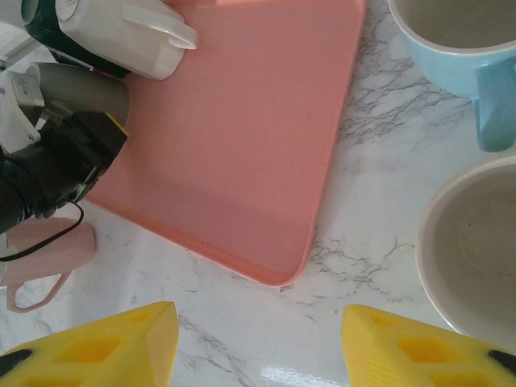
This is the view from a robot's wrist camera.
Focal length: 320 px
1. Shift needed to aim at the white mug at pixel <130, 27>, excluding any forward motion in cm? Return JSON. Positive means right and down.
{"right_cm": -12.8, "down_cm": -9.3}
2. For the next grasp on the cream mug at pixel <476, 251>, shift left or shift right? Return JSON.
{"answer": "right"}
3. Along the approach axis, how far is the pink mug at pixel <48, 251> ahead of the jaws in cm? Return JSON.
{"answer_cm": 25.7}
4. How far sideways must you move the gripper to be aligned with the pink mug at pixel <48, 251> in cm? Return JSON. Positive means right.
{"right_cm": -26.5}
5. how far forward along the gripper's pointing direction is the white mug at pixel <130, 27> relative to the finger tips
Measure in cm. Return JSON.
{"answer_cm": 27.7}
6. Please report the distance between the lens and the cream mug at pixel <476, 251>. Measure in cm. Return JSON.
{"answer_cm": 20.7}
